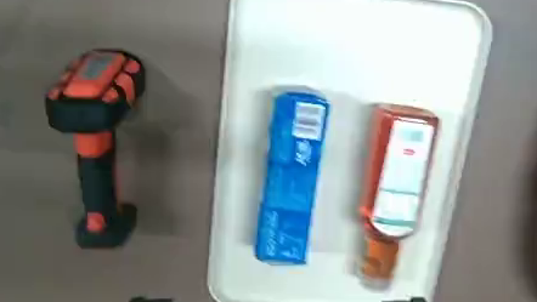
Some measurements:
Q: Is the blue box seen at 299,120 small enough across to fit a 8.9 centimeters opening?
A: yes
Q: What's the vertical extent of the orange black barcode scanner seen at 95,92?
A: roughly 10.1 centimeters
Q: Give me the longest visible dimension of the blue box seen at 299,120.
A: roughly 17.8 centimeters
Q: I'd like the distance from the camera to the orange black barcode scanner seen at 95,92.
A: roughly 40.9 centimeters
